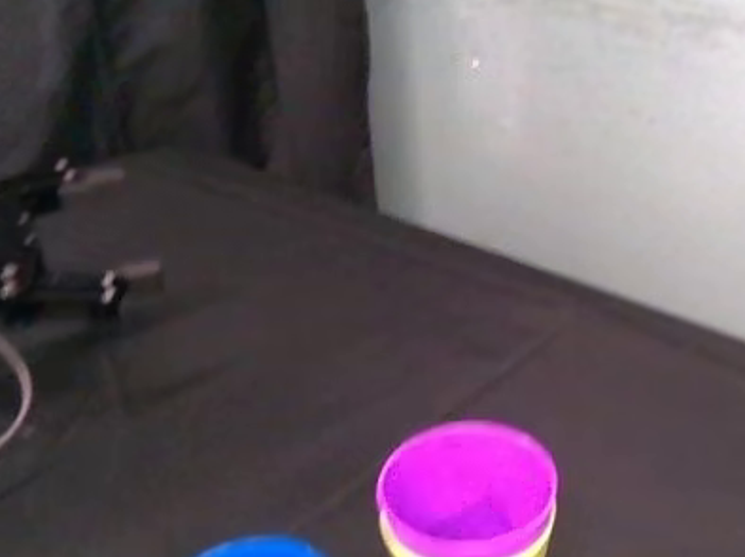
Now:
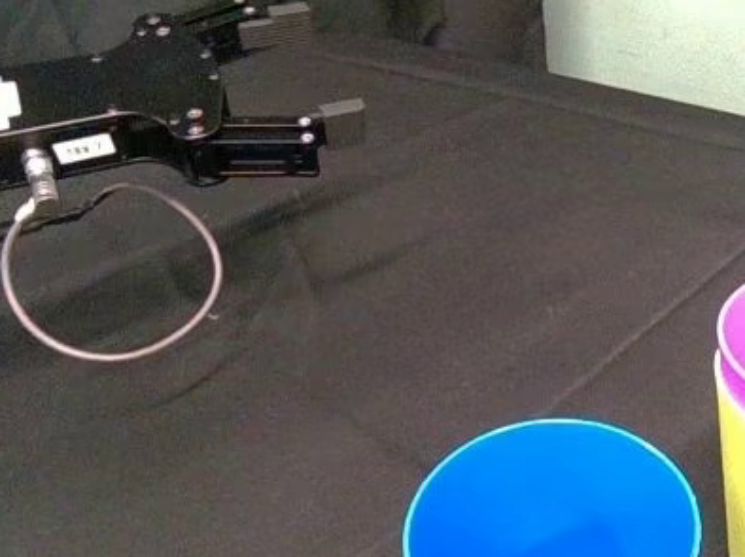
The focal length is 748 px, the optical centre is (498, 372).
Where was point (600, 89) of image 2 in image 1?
[402, 226]
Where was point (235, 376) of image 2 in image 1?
[44, 486]
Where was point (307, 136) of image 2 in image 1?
[108, 295]
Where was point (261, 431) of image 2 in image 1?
[63, 537]
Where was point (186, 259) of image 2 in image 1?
[3, 375]
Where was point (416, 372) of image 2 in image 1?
[206, 484]
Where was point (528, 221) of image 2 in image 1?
[322, 348]
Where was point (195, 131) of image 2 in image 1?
[7, 289]
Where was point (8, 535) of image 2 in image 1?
out of view
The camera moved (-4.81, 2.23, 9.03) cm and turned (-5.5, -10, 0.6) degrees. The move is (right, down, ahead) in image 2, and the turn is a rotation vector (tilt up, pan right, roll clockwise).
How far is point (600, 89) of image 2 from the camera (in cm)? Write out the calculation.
Same point in image 1: (402, 226)
Lens distortion: small
With the camera's turn undone = (402, 226) rotated by (5.5, 10, -0.6) degrees = (531, 151)
Disparity in x = 531 - 600 = -69 px
Pixels from centre = 531 - 498 = 33 px
Depth = (focal length × move right - pixels from centre × move ahead) / disparity = (748 × (-4.81) - 33 × 9.03) / (-69) = (-3597.88 - 297.99) / (-69) = -3895.87 / (-69) = 56.5 cm
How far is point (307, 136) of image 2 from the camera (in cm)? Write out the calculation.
Same point in image 1: (108, 295)
Lens distortion: small
With the camera's turn undone = (108, 295) rotated by (5.5, 10, -0.6) degrees = (257, 233)
Disparity in y = 233 - 136 = 97 px
Pixels from centre = 233 - 372 = -139 px
Depth = (focal length × move down - pixels from centre × move ahead) / disparity = (748 × 2.23 - (-139) × 9.03) / 97 = (1668.04 - (-1255.17)) / 97 = 2923.21 / 97 = 30.1 cm
